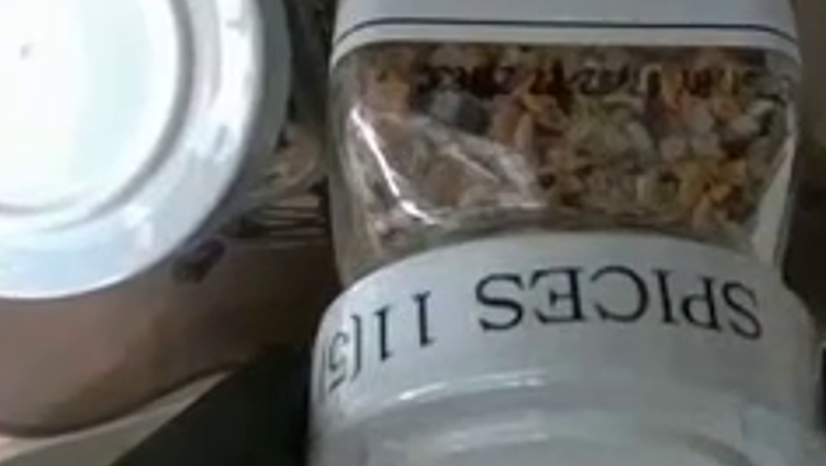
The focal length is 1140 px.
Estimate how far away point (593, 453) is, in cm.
8.8
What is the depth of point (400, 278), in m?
0.09
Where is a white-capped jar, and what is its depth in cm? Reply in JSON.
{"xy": [568, 408], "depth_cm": 8.2}
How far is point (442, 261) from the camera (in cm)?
8.9
